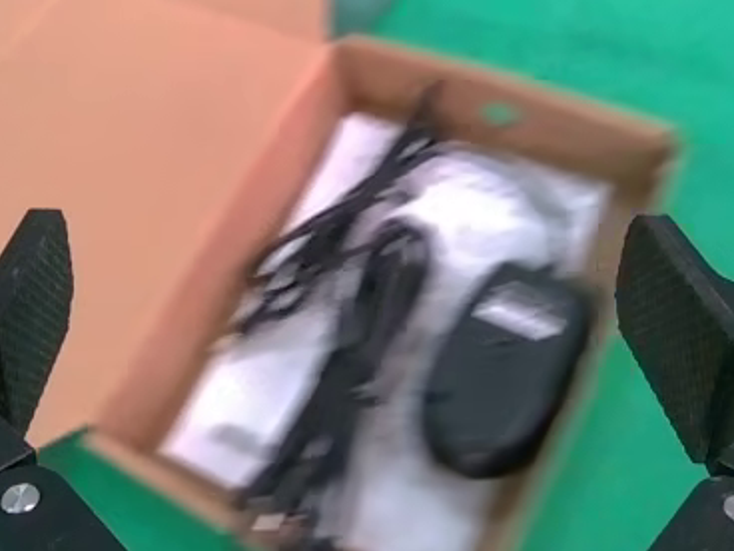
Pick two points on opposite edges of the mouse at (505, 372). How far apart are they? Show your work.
Physical size: about 5.0 cm
Edges: (443, 343), (561, 398)
Apparent size = sqrt((561 - 443)^2 + (398 - 343)^2) = 130 px
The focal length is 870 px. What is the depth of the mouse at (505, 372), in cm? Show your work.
Distance from the camera = focal length * physical size / apparent size = 870 * 5.0 / 130 = 33.5 cm
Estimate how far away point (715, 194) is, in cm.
39.4
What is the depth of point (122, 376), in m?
0.374
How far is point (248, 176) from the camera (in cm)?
40.7
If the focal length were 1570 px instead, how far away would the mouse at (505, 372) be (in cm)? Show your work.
Distance from the camera = focal length * physical size / apparent size = 1570 * 5.0 / 130 = 60.4 cm
